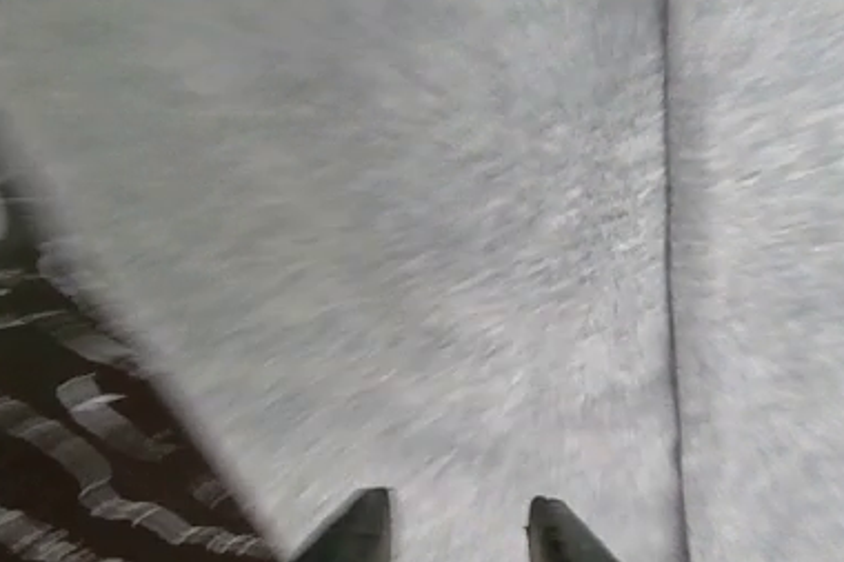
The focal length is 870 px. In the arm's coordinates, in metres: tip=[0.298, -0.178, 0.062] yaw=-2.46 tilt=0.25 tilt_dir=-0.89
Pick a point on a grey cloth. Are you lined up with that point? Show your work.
Grey cloth: pixel (714, 203)
Spot straight below the gripper: (464, 365)
Gap right in the picture: about 0.048 m
Gap up in the picture: about 0.037 m
Picture right, in the arm's axes = (cos(yaw), sin(yaw)) = (cos(-2.46), sin(-2.46)) = (-0.777, -0.630)
Picture up, in the arm's axes = (-sin(yaw), cos(yaw)) = (0.630, -0.777)
Move = gap right * picture right + gap up * picture up = 0.048 * (-0.777, -0.630) + 0.037 * (0.630, -0.777) = (-0.014, -0.059) m
Goal = tip + move = (0.298, -0.178) + (-0.014, -0.059) = (0.284, -0.237) m
Distance to move = sqrt((-0.014)^2 + (-0.059)^2) = 0.061 m
Lined up (within 0.02 m)? 0.061 >= 0.02, so no
